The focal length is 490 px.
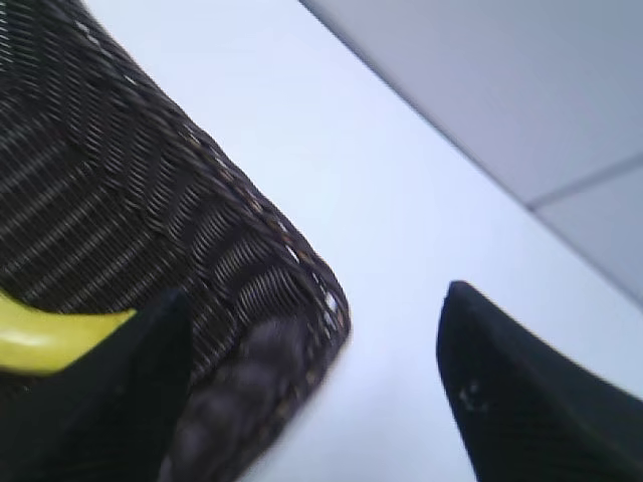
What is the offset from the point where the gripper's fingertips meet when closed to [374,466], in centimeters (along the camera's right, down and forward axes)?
(3.2, 12.4, 18.3)

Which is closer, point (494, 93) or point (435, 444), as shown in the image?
point (435, 444)

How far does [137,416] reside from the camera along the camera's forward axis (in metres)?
0.09

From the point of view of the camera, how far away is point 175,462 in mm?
273

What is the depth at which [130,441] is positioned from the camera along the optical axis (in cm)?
8.4

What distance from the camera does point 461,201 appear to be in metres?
0.42

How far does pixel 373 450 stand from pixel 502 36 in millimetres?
321

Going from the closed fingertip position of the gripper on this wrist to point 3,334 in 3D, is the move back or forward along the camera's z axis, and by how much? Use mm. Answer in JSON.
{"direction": "forward", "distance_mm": 148}

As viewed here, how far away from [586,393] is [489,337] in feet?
0.07

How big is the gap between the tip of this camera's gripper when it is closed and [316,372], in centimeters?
17.5

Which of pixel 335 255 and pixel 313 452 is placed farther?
pixel 335 255

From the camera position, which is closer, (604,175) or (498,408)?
(498,408)

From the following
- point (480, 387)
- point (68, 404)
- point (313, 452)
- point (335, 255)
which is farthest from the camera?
point (335, 255)

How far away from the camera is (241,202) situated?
304 mm

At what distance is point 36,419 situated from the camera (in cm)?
6.8

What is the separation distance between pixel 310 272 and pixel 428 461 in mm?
138

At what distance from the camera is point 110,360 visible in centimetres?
8.4

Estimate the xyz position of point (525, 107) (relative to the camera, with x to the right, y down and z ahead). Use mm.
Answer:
(168, -96, 413)

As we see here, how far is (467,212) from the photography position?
1.380 feet

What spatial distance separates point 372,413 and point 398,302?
0.08m

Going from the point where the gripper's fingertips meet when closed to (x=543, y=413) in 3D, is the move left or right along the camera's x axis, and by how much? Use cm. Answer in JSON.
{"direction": "right", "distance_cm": 3.4}

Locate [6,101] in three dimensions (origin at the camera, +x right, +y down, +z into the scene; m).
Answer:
(-0.217, -0.083, 0.341)

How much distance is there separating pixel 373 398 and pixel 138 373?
254 mm

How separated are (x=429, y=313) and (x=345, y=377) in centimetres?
7.8

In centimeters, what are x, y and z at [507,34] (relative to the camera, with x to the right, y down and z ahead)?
(14.5, -14.8, 39.0)

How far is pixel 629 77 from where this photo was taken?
0.35 metres

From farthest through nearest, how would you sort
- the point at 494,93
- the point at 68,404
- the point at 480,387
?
the point at 494,93 → the point at 480,387 → the point at 68,404
